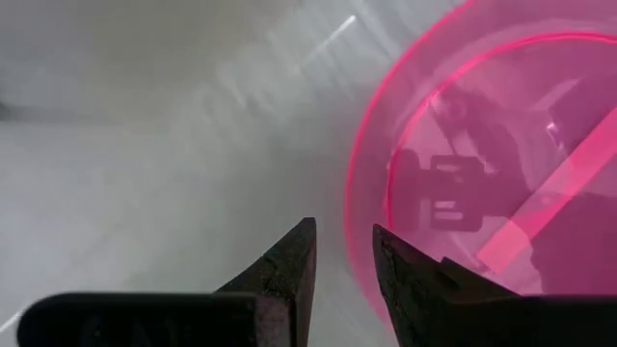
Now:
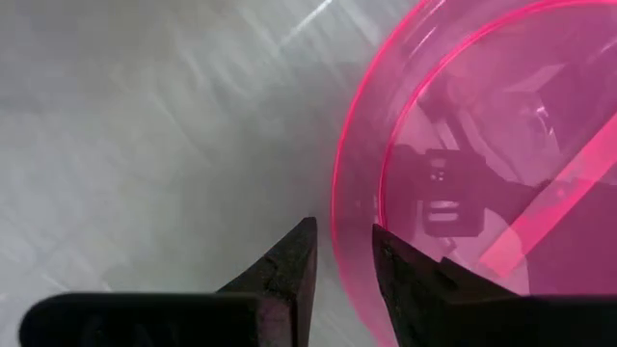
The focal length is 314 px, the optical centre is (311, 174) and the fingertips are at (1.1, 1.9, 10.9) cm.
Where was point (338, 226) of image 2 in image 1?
[350, 224]
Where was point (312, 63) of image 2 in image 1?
[329, 82]
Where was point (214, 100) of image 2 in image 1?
[247, 114]
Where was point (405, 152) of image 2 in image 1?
[409, 156]
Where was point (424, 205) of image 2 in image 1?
[431, 204]
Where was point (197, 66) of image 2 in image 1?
[233, 85]
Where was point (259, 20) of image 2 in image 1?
[284, 46]
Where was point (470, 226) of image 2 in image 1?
[470, 223]
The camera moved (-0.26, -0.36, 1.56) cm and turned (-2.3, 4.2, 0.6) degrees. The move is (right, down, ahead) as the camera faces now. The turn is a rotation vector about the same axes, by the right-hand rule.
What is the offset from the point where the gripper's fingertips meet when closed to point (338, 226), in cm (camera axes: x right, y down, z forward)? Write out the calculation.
In image 1: (350, 224)
Lens distortion: small
With the camera's turn undone = (350, 224) rotated by (2.3, -4.2, -0.6) degrees = (327, 211)
Disparity in y = 211 - 226 = -15 px
Pixels from centre = 211 - 174 = 37 px
Depth = (focal length * move down - pixels from centre * move ahead) / disparity = (314 * (-0.36) - 37 * 1.56) / (-15) = (-113.04 - 57.72) / (-15) = -170.76 / (-15) = 11.4 cm
Right of the camera = (x - centre x) * depth / focal length = (338 - 311) * 11.4 / 314 = 1.0 cm
Down from the camera = (y - centre y) * depth / focal length = (226 - 174) * 11.4 / 314 = 1.9 cm
Offset = (right, down, depth) - fingertips = (1.0, 1.9, 11.4) - (1.1, 1.9, 10.9) = (-0.1, 0.0, 0.5) cm
Is that point where the fingertips would close? yes
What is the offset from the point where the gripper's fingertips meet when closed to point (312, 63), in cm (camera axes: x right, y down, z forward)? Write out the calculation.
In image 1: (329, 82)
Lens distortion: small
With the camera's turn undone = (329, 82) rotated by (2.3, -4.2, -0.6) degrees = (305, 68)
Disparity in x = 305 - 312 = -7 px, too small to triangulate
Estimated depth ~ 10.3 cm
Right of the camera = (x - centre x) * depth / focal length = (312 - 311) * 10.3 / 314 = 0.0 cm
Down from the camera = (y - centre y) * depth / focal length = (63 - 174) * 10.3 / 314 = -3.6 cm
Offset = (right, down, depth) - fingertips = (0.0, -3.6, 10.3) - (1.1, 1.9, 10.9) = (-1.1, -5.5, -0.6) cm
Is that point where the fingertips would close? no
